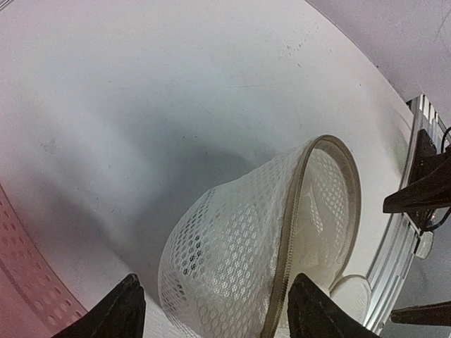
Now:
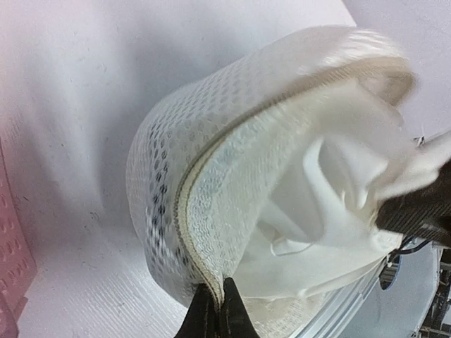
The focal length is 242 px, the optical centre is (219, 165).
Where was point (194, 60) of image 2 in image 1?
[186, 164]
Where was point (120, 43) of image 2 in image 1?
[118, 180]
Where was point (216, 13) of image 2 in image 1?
[184, 100]
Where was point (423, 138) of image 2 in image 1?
[424, 94]
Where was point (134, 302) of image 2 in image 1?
out of view
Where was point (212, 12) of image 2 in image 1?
[180, 100]
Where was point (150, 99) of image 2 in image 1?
[166, 218]
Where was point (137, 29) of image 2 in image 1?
[125, 158]
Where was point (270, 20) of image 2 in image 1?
[236, 73]
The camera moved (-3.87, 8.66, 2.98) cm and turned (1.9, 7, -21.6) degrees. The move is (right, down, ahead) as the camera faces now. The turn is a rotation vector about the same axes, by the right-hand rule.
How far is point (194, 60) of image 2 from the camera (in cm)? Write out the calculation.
In image 1: (186, 164)
Lens distortion: too large to triangulate
Depth by eye ≈ 21.2 cm
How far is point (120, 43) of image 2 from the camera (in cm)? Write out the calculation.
In image 1: (118, 180)
Lens distortion: too large to triangulate
Depth by eye ≈ 18.2 cm
